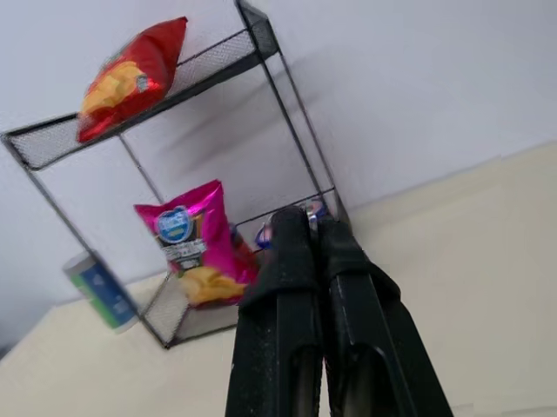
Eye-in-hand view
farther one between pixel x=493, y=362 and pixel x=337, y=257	pixel x=493, y=362
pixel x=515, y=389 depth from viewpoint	255 millimetres
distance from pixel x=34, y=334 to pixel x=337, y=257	951 millimetres
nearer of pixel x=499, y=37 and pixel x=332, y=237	pixel x=332, y=237
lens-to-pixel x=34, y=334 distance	783 millimetres
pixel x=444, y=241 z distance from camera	436 millimetres
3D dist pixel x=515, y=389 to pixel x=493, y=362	26 millimetres
